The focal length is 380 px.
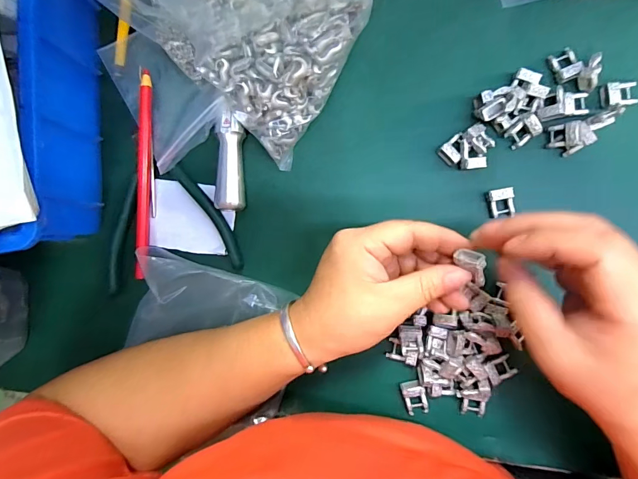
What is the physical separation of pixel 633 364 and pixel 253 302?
0.730 feet

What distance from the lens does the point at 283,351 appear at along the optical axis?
0.242 m

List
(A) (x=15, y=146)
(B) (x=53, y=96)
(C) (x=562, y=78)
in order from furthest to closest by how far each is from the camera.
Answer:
(C) (x=562, y=78)
(B) (x=53, y=96)
(A) (x=15, y=146)

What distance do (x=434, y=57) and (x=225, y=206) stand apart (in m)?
0.200

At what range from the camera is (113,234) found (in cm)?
31.5

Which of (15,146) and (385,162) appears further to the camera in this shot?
(385,162)

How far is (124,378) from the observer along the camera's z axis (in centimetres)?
25.5

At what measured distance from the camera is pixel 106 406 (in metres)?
0.247

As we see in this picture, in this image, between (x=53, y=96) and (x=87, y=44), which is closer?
(x=53, y=96)

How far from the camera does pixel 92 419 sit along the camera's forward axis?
0.241m

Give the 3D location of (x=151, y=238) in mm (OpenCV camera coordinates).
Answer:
(-141, -1, 313)

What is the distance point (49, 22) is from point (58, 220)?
5.35 inches

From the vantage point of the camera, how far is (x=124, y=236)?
1.035ft

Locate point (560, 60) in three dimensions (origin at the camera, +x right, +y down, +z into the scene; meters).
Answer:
(0.176, -0.131, 0.289)

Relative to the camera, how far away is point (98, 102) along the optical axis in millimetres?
312

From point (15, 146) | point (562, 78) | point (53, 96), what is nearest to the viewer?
point (15, 146)

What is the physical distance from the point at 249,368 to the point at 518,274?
0.563 ft

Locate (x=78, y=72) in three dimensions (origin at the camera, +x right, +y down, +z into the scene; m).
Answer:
(-0.188, -0.131, 0.288)

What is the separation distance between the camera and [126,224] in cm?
31.5

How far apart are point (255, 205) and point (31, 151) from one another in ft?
0.508

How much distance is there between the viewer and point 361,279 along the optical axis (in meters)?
0.228

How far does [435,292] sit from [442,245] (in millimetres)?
29

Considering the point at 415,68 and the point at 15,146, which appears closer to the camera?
the point at 15,146
